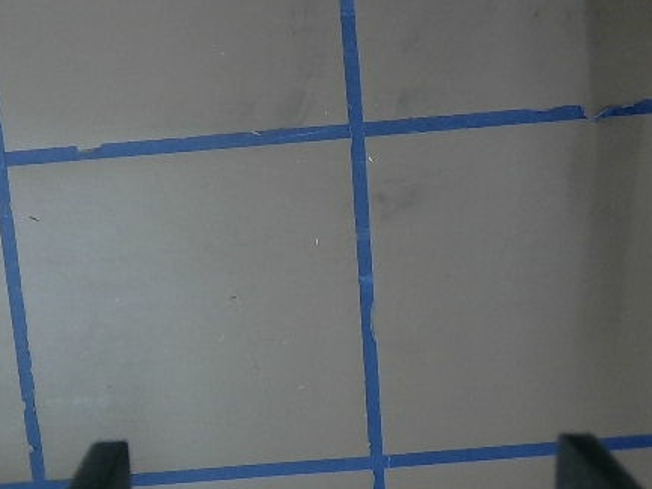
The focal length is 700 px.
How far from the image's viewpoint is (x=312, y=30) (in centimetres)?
45.4

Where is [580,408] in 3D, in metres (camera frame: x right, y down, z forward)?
(0.181, 0.116, 0.516)

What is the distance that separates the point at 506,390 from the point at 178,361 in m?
0.23

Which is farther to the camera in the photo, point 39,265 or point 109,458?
point 39,265

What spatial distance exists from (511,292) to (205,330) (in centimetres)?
21.4

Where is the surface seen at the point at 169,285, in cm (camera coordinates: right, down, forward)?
(-10.9, 2.8, 48.2)

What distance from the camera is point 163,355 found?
49.2 cm

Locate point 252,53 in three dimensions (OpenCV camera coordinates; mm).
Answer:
(-49, -127, 455)

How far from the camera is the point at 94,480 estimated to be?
0.419 ft

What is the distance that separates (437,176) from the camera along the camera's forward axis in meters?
0.48

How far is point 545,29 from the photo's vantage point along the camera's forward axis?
462 mm

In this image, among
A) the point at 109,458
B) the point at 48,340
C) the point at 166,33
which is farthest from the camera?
the point at 48,340

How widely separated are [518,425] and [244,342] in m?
0.20

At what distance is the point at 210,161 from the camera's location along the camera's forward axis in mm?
467

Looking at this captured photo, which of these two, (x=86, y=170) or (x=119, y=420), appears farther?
(x=119, y=420)

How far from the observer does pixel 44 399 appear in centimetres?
49.4

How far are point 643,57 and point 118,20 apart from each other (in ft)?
1.14

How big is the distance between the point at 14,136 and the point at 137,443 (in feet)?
0.76

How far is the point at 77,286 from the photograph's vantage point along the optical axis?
1.572ft

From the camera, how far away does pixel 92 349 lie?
0.49m

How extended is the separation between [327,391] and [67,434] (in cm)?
18.9

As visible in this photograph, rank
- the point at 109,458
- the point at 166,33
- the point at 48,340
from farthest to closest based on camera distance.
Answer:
1. the point at 48,340
2. the point at 166,33
3. the point at 109,458

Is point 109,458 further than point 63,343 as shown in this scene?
No
